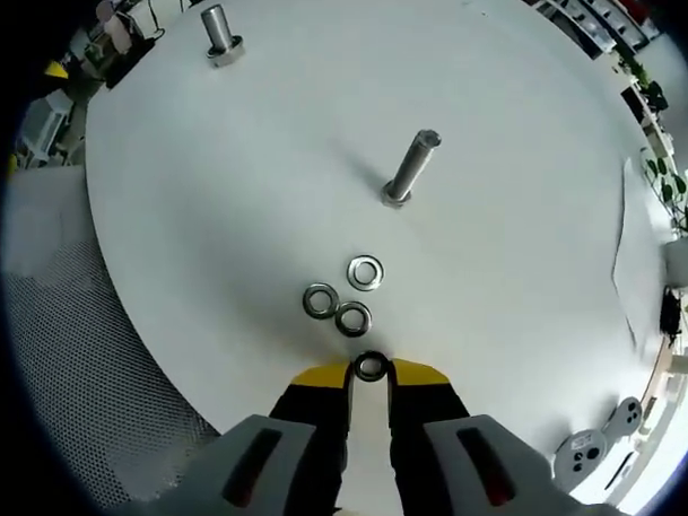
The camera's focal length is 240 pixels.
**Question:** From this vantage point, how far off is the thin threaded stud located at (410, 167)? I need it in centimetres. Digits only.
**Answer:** 9.3

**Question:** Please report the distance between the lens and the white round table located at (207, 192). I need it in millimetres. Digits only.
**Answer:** 133

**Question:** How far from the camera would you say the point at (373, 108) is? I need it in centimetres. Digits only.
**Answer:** 14.1

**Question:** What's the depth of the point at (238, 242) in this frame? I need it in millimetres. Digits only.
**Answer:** 130

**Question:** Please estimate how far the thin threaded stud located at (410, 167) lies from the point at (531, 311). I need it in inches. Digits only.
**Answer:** 5.2

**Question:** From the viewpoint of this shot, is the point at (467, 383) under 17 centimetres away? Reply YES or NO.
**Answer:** YES

